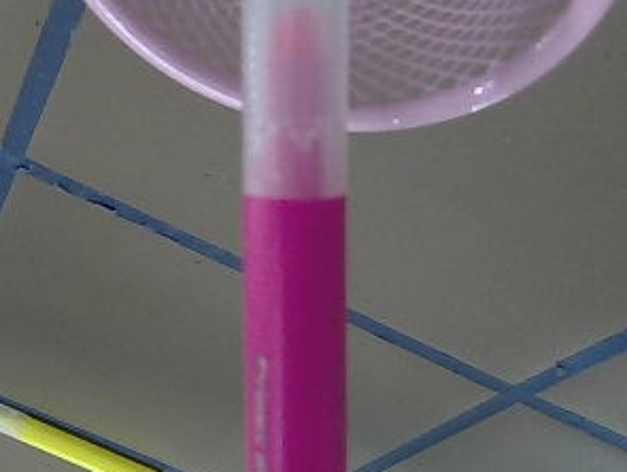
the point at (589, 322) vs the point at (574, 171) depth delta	6.4 cm
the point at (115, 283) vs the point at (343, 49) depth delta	28.6 cm
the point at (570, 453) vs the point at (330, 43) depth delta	32.9 cm
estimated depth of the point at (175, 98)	32.3 cm
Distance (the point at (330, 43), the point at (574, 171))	19.5 cm
